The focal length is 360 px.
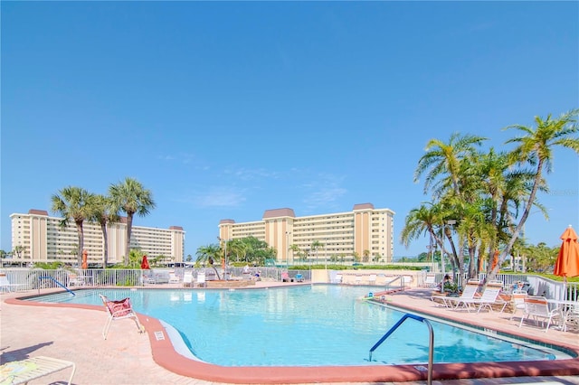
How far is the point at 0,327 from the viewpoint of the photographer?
314 inches

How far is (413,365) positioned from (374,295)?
1189 centimetres

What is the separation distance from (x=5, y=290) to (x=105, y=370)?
15.0 m

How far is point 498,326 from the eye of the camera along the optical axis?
8695mm

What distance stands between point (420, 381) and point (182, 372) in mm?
3024

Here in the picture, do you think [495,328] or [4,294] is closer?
[495,328]

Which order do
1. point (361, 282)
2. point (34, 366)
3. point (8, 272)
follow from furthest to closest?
point (361, 282) → point (8, 272) → point (34, 366)

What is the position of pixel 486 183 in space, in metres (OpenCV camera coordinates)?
(7.52, -0.33, 13.91)

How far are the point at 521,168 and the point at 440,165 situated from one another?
2.84 meters

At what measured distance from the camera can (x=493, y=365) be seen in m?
5.02

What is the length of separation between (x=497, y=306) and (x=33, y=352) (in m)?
12.2

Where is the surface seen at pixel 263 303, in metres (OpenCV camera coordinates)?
(-1.10, 4.72, 15.52)

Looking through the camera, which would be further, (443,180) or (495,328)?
(443,180)

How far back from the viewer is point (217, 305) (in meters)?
14.7

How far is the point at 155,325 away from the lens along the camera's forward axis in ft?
25.1

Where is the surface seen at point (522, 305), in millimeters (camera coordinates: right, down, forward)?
(6626, 3204, 10359)

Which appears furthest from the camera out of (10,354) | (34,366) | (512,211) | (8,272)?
(8,272)

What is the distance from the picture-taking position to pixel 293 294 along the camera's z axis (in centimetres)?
1936

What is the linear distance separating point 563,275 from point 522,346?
261cm

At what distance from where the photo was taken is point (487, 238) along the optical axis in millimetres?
12352

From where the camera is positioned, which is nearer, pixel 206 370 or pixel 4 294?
pixel 206 370

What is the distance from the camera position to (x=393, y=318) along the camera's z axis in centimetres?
1138

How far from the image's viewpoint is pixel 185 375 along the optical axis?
186 inches
